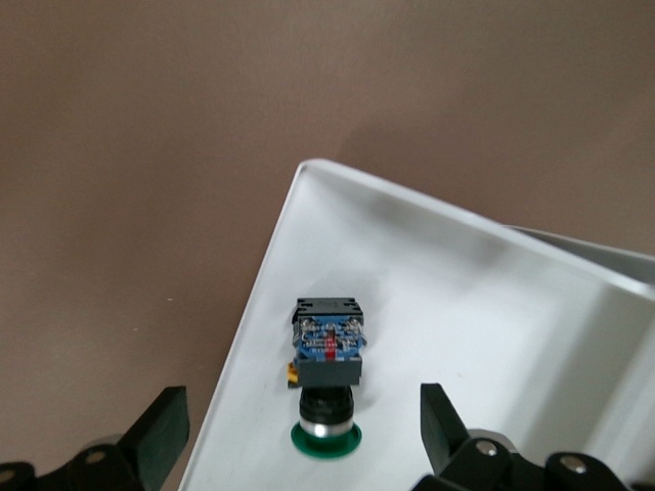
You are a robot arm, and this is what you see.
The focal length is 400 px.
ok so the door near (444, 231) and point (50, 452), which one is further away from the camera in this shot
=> No door in this image.
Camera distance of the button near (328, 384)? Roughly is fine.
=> 9 in.
